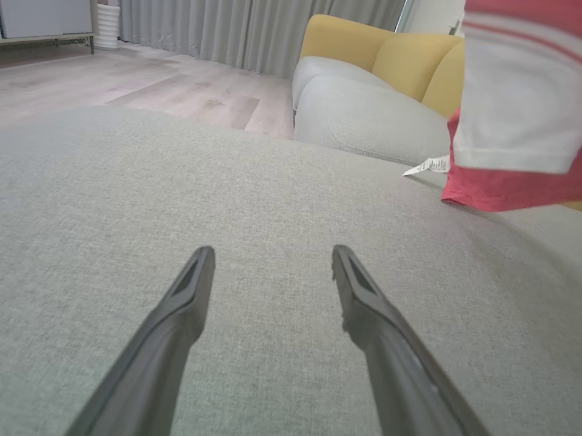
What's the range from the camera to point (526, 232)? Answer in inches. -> 13.3 inches.
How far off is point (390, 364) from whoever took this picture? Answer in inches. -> 2.6 inches.
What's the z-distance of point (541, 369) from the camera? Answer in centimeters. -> 19.2 centimeters.
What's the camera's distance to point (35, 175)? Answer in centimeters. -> 23.3 centimeters.
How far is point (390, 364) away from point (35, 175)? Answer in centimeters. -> 29.8 centimeters.
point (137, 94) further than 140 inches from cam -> No.
